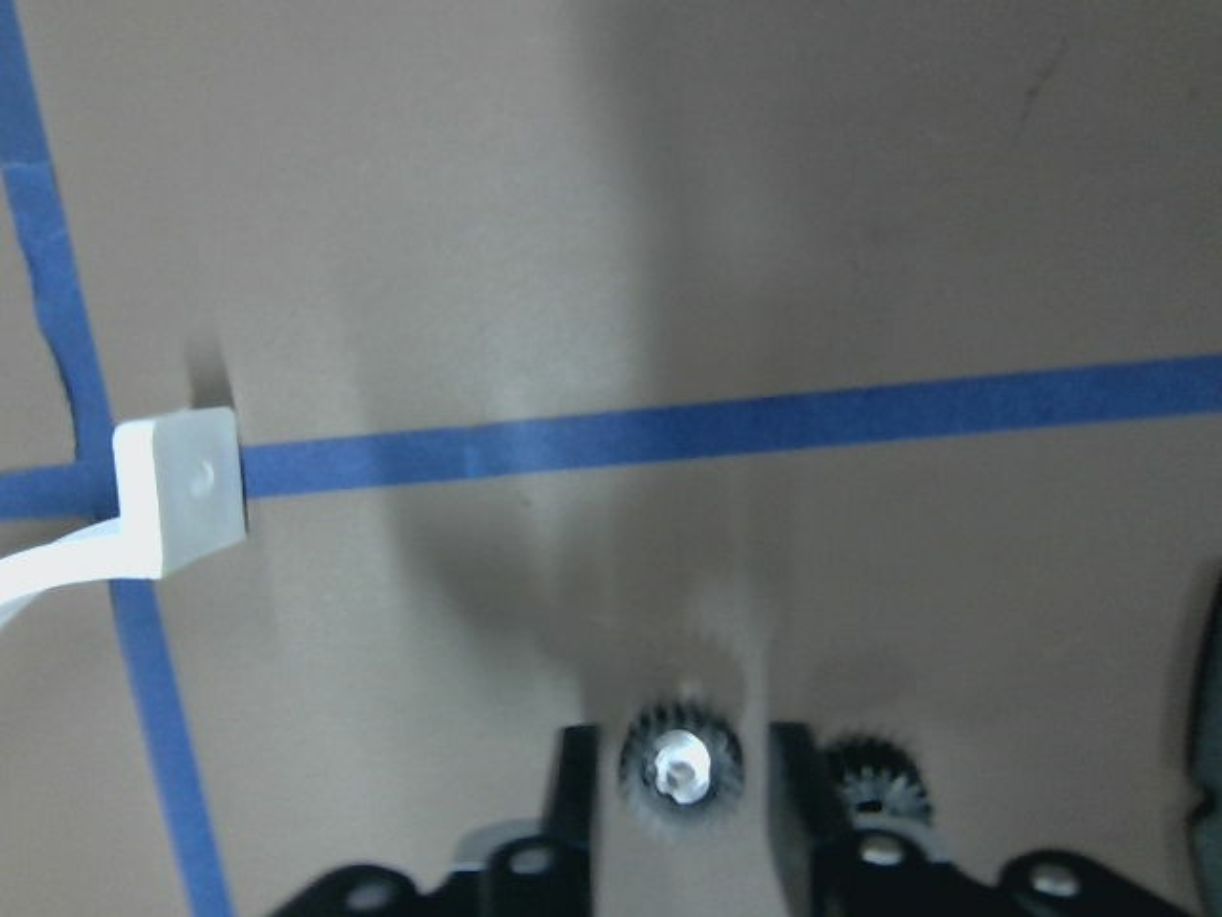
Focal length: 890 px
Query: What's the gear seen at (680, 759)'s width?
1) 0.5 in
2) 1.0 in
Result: 2
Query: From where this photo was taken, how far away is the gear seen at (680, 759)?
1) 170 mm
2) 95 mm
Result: 1
